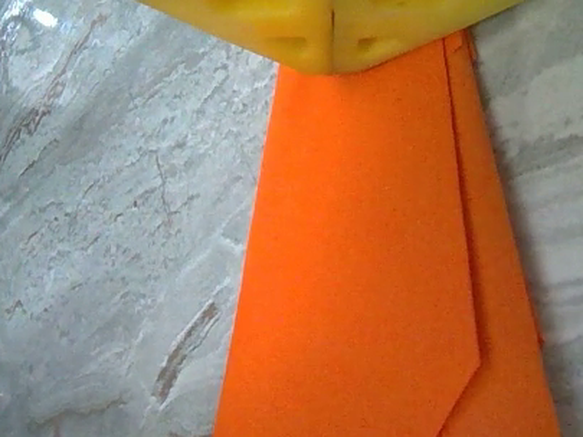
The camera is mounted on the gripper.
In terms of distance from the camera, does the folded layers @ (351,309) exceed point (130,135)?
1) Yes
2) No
2) No
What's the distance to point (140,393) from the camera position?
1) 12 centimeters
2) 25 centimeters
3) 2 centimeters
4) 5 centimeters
1) 12 centimeters
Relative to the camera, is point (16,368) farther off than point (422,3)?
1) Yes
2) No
1) Yes
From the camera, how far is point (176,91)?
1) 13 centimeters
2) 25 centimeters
1) 13 centimeters
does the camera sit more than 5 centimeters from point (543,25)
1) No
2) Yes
2) Yes
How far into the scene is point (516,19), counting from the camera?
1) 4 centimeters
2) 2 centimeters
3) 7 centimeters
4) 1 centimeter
3) 7 centimeters
